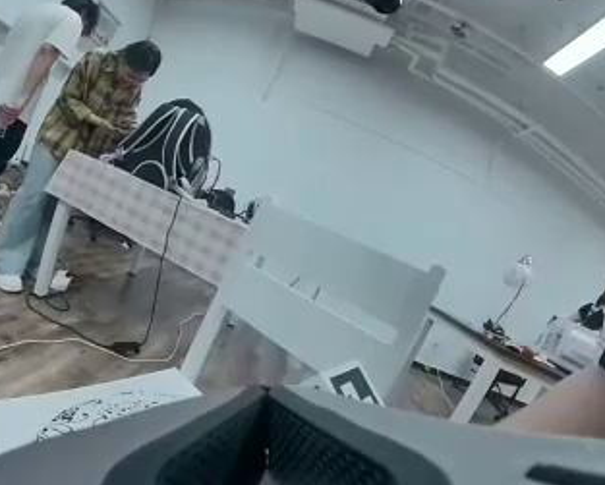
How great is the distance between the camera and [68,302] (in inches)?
47.82

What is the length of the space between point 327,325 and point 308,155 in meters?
2.75

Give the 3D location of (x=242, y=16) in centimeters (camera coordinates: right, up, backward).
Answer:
(-64.4, 270.6, -291.3)

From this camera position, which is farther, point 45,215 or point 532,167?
point 532,167

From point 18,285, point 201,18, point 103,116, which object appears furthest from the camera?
point 201,18

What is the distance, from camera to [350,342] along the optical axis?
0.46 meters

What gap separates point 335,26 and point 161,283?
114.15 inches

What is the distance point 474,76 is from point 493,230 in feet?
5.63

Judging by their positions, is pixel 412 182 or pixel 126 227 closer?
pixel 126 227

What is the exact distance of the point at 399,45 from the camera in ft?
8.05

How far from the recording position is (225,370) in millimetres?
1416

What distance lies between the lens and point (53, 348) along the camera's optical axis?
2.839ft

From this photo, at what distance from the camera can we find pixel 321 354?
473 mm

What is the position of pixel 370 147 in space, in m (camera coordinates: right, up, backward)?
(0.732, 1.009, -3.034)

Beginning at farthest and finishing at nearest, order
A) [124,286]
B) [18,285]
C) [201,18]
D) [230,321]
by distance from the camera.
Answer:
[201,18], [230,321], [124,286], [18,285]

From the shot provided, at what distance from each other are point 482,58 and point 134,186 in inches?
130.24

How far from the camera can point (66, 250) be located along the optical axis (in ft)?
5.85

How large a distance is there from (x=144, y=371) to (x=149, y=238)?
0.58 m

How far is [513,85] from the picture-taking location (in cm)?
273.3

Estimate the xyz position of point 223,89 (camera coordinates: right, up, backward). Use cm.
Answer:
(-85.4, 172.1, -296.1)

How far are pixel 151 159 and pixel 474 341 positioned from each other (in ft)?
5.13

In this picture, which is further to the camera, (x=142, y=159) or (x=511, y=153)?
(x=511, y=153)

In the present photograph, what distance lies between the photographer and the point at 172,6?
9.368 ft
